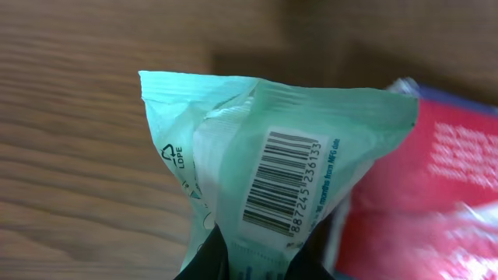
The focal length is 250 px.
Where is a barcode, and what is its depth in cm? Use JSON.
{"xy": [285, 164], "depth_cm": 7.3}
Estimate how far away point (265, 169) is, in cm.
7.4
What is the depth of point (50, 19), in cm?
15.7
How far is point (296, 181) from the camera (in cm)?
7.1
